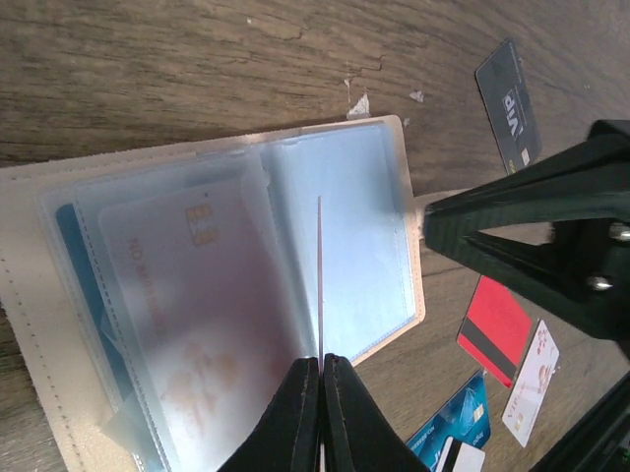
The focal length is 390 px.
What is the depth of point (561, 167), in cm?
14.2
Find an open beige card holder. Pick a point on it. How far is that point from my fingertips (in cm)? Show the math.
Where the fingertips would meet: pixel (321, 379), depth ≈ 9.5 cm
Open beige card holder: pixel (23, 295), depth ≈ 10.0 cm
Ahead = object depth − fingertip depth = 10.0 − 9.5 = 0.5 cm
Right of the fingertips ≈ -7.8 cm
Down from the fingertips ≈ -2.0 cm
Distance = √(ahead² + right² + down²) = √(0.5² + (-7.8)² + (-2.0)²) = 8.1 cm
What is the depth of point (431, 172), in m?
0.204
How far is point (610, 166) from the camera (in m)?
0.129
